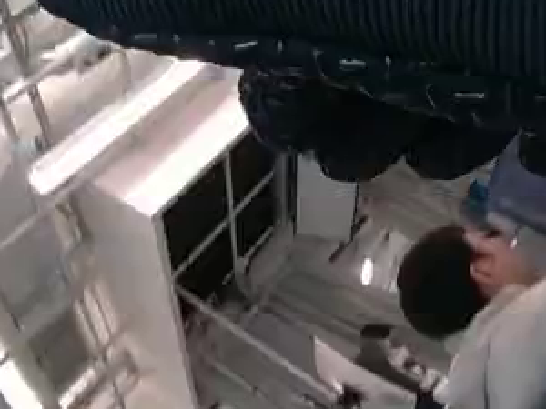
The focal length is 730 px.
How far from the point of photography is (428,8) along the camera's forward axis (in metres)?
0.070

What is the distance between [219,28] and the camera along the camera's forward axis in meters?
0.084

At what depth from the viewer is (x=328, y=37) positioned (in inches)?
3.07

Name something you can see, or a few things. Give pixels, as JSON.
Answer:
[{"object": "seated person", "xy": [515, 342]}]

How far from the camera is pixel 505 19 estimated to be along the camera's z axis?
0.222 ft

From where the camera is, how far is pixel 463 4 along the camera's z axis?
6.9cm
